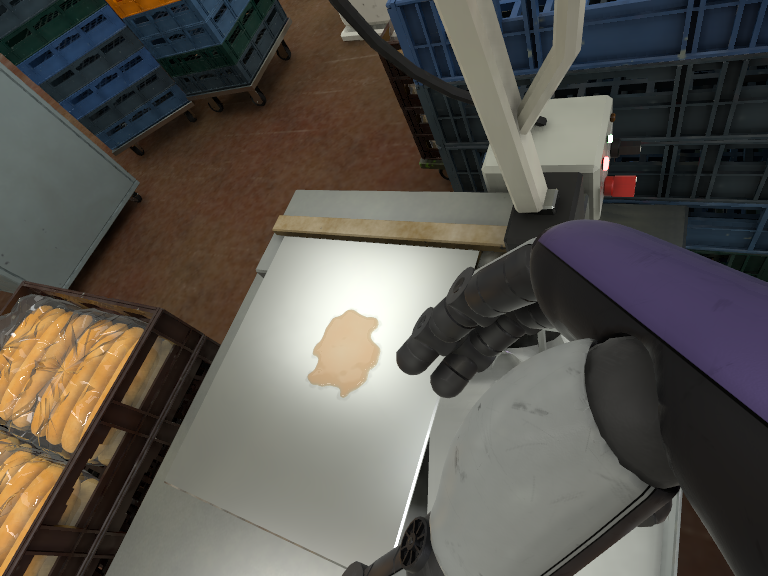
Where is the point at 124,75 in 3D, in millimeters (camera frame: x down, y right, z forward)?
(-1263, -1543, 2759)

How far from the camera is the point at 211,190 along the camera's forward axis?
8.852 ft

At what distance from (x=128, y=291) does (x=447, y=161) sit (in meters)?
2.260

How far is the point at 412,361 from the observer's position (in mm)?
318

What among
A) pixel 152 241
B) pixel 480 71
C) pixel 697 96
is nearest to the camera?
pixel 480 71

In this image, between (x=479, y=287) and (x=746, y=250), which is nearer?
(x=479, y=287)

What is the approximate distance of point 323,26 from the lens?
3198 millimetres

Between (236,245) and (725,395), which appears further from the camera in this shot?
(236,245)

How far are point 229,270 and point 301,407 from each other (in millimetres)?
1911

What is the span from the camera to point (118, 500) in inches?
33.78

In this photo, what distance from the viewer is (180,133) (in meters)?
3.189

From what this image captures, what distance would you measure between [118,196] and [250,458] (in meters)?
2.740

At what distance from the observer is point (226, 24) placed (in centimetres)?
253.6

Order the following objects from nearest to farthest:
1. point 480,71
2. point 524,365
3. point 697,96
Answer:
1. point 524,365
2. point 480,71
3. point 697,96

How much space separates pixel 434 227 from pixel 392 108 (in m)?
2.088

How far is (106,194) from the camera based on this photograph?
2.670 meters

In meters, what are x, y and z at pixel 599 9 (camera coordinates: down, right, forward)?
(-0.317, 0.245, 0.529)

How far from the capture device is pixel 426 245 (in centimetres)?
56.2

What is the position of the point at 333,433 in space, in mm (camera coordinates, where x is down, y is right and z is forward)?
(151, -52, 480)

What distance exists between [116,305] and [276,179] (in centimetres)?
168.6

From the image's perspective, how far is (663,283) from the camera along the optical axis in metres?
0.123

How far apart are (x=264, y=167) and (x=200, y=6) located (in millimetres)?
841

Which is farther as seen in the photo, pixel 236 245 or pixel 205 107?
pixel 205 107
